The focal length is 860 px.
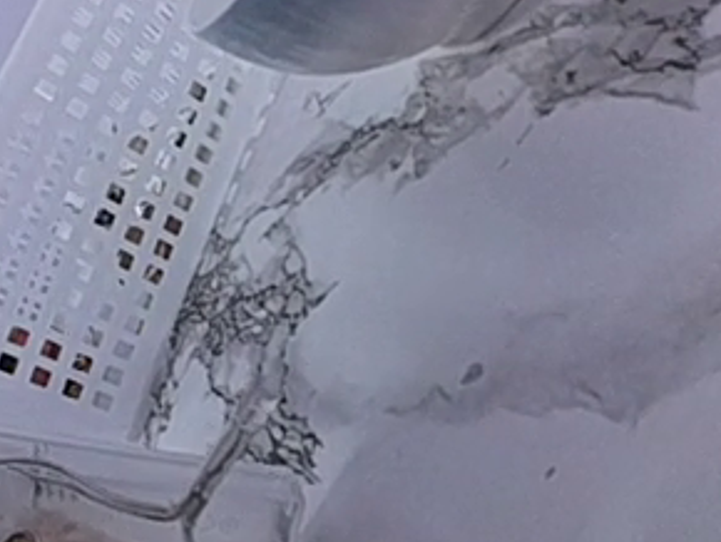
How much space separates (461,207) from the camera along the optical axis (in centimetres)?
19.7

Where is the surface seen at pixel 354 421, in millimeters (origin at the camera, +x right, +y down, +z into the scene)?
(-1, 35, 198)

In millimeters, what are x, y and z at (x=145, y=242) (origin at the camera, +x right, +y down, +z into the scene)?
(-82, -11, 322)

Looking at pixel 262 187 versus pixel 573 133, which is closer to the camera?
pixel 573 133

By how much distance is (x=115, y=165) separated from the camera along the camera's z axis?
12.16 inches

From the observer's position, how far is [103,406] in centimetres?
32.6

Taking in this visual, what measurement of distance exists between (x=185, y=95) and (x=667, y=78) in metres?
0.218

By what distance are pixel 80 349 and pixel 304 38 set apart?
173mm

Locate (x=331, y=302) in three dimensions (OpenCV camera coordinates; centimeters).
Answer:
(-0.8, 0.8, 23.4)

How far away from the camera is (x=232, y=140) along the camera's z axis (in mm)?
347

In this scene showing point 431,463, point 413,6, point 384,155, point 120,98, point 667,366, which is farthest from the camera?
point 120,98

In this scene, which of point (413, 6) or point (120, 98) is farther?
point (120, 98)

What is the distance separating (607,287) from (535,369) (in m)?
0.020

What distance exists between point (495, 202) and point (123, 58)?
18.0 cm

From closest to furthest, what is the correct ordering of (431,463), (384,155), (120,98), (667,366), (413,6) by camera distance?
(667,366)
(431,463)
(413,6)
(384,155)
(120,98)

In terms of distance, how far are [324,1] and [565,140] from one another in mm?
61

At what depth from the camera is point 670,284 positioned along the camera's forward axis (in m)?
0.133

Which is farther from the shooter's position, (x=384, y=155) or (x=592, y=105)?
(x=384, y=155)

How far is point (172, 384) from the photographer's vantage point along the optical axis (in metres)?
0.319

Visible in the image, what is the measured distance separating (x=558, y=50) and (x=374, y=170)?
0.073 metres

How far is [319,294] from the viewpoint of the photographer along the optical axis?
24.2cm

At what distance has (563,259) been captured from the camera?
0.158 metres

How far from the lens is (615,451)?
12.8 cm
